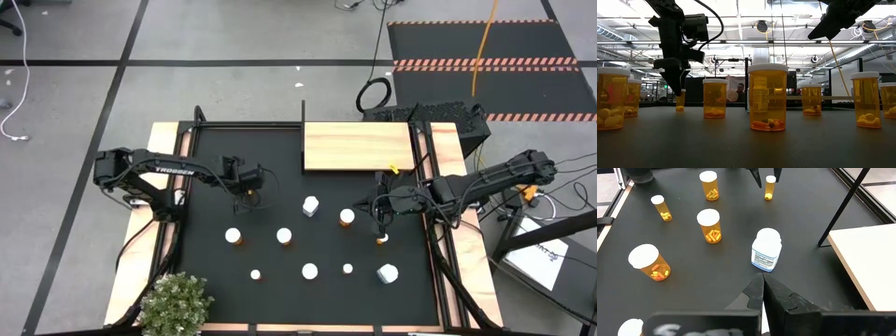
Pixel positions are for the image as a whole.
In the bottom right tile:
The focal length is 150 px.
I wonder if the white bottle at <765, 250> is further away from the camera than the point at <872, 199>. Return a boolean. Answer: false
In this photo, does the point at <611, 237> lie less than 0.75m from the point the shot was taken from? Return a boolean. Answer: true
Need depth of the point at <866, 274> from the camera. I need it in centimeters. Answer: 25.5cm
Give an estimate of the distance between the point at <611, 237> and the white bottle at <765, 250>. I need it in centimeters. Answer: 37.5cm
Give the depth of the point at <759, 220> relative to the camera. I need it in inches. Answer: 15.7in
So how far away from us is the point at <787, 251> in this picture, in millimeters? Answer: 341mm
